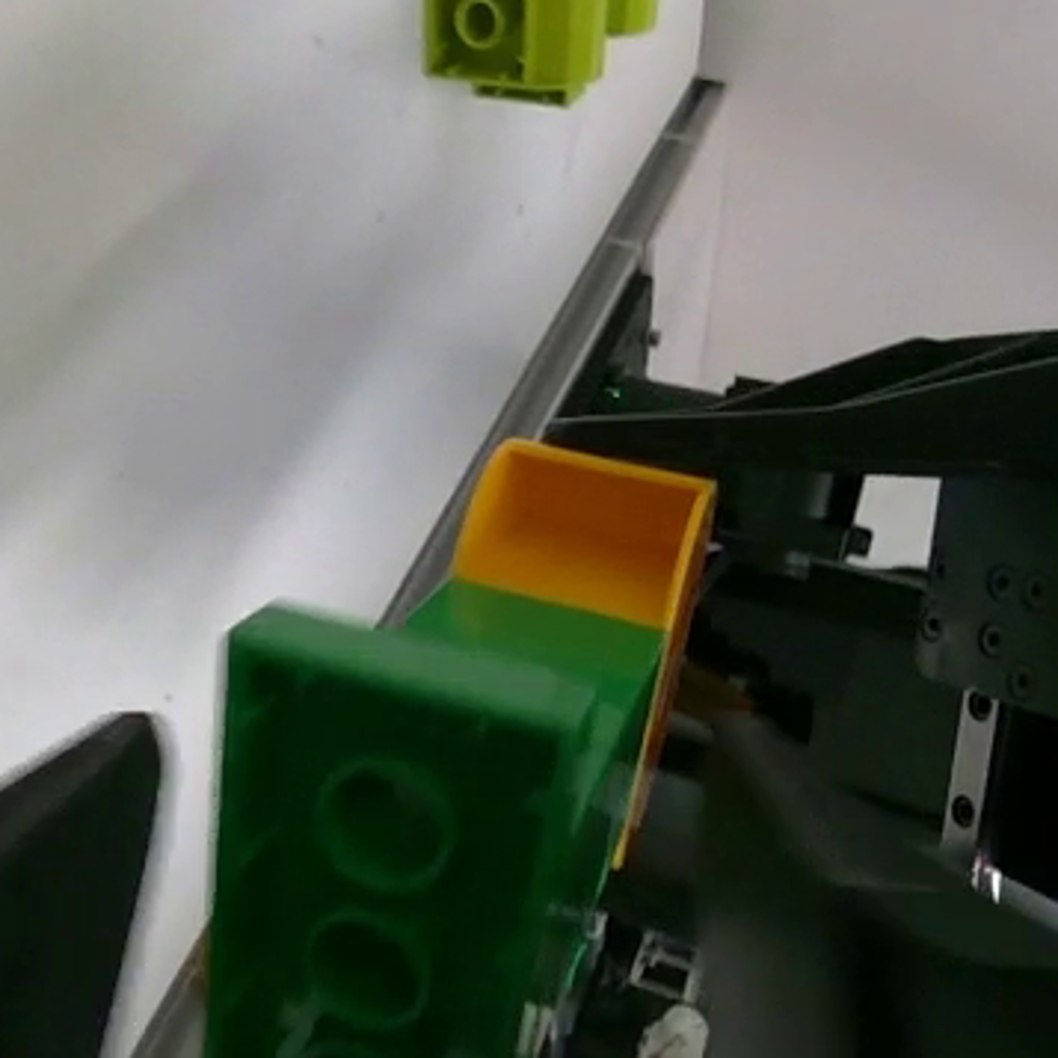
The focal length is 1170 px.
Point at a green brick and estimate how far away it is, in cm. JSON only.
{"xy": [511, 1], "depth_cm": 31.5}
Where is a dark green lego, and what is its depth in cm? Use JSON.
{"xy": [425, 777], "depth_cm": 9.9}
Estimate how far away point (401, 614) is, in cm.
42.9
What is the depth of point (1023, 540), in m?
0.19
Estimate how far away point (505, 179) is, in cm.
41.7
